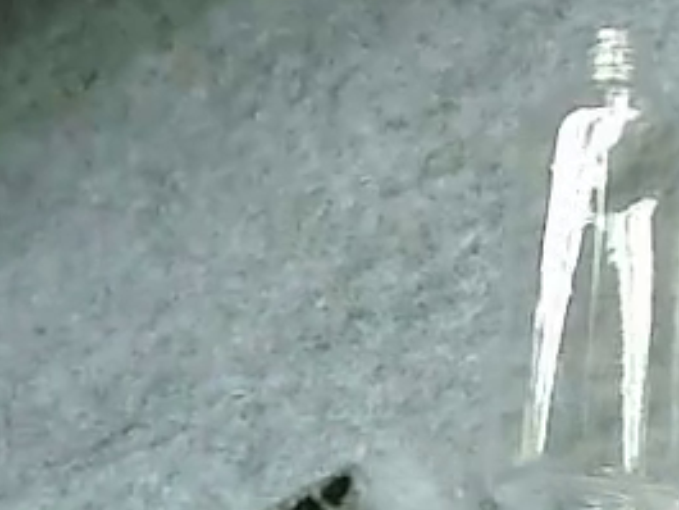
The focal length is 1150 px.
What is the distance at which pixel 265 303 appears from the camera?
30.4 centimetres

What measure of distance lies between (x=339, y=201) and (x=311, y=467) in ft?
0.237

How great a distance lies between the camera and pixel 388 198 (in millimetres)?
298

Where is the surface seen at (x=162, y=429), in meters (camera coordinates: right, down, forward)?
(-0.046, 0.046, 0.304)

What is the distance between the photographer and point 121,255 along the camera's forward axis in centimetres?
33.8

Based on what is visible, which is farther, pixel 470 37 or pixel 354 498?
pixel 470 37

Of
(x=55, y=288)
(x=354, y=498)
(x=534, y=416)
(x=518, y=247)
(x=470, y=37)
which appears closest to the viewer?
(x=354, y=498)

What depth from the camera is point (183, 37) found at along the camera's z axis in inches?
14.35

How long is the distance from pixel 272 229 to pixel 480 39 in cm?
7.5

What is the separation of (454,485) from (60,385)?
0.130 meters

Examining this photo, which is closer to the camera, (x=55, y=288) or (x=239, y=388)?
(x=239, y=388)

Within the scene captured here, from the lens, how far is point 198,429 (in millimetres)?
298

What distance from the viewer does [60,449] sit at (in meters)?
0.319

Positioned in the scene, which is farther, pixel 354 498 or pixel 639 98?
pixel 639 98

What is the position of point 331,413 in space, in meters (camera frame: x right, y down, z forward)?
(-0.002, 0.039, 0.279)

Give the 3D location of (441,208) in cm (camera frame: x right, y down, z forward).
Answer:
(2.6, -1.2, 28.9)

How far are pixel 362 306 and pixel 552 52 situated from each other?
0.080 m

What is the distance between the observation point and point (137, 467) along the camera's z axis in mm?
304

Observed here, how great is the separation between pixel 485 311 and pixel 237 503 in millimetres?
78

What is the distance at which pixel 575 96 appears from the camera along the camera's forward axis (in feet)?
0.930

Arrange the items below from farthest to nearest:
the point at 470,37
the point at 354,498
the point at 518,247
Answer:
the point at 470,37, the point at 518,247, the point at 354,498

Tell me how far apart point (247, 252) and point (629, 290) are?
0.109m

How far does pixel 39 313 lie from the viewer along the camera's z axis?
345mm
